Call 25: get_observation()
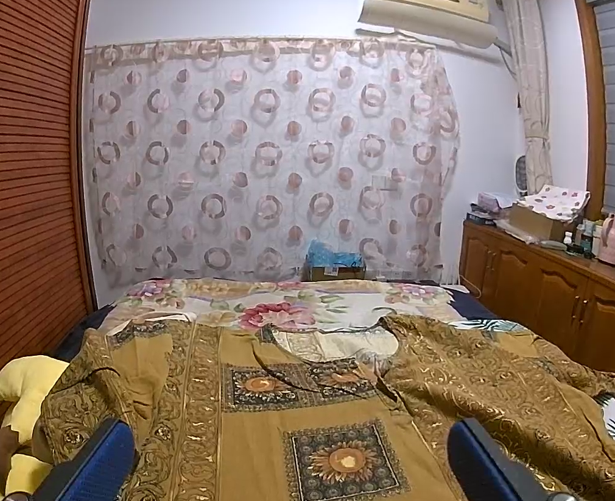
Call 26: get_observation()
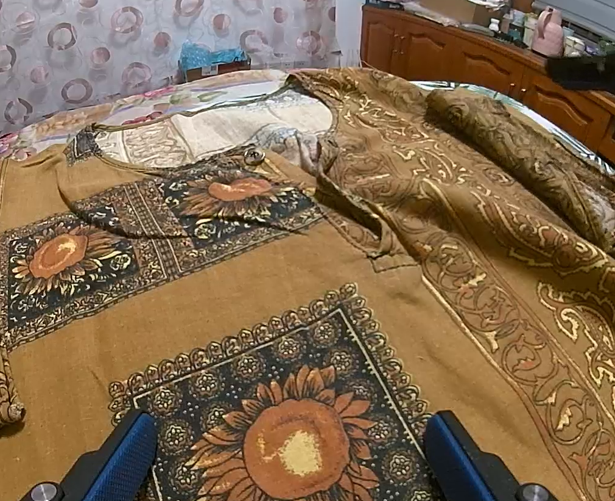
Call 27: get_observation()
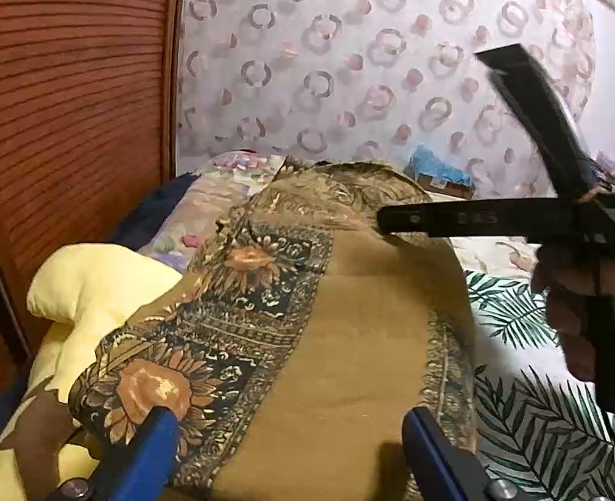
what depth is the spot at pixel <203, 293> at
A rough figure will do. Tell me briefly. 0.2 m or so.
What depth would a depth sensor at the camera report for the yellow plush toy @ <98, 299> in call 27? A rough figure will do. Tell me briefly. Around 0.3 m.
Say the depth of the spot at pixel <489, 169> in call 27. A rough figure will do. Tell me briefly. Estimated at 1.9 m.
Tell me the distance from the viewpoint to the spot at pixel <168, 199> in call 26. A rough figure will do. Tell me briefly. Approximately 0.2 m.
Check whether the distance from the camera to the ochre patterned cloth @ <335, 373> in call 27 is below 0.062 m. no
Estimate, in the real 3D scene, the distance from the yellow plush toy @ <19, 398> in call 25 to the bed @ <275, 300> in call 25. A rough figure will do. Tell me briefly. approx 1.0 m
